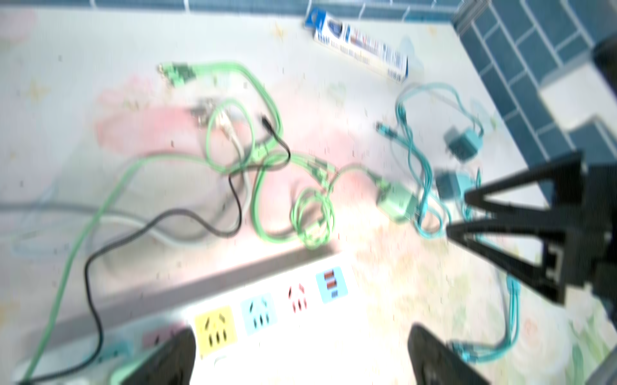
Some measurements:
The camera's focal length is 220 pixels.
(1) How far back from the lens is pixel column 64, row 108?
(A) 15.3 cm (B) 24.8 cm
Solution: (B)
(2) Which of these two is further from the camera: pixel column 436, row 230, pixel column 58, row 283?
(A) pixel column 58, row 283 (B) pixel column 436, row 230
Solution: (B)
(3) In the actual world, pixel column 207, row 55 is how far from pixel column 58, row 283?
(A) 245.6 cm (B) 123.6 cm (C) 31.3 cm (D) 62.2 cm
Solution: (C)
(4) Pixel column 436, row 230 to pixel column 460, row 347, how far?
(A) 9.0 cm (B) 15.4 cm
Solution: (B)
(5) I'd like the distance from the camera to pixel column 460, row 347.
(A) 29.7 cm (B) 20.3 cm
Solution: (A)
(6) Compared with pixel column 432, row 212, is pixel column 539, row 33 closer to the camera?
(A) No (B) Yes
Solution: (A)
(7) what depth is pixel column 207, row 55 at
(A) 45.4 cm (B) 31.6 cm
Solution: (B)
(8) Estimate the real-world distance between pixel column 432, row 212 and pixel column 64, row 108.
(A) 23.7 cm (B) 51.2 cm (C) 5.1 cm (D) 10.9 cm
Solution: (B)
